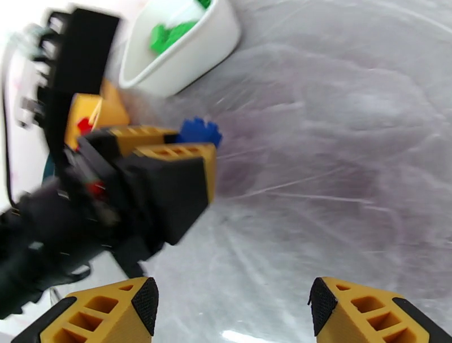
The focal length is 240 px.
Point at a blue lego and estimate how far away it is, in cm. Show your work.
Pixel: (199, 132)
Edge pixels: (180, 129), (221, 134)
Size in the image = sqrt((221 - 180)**2 + (134 - 129)**2) = 41 px
True size ~ 3.2 cm
Distance = focal length * true size / size in the image = 240 * 3.2 / 41 = 18.7 cm
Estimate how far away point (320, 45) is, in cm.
18.4
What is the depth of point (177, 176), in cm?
12.1
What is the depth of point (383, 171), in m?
0.135
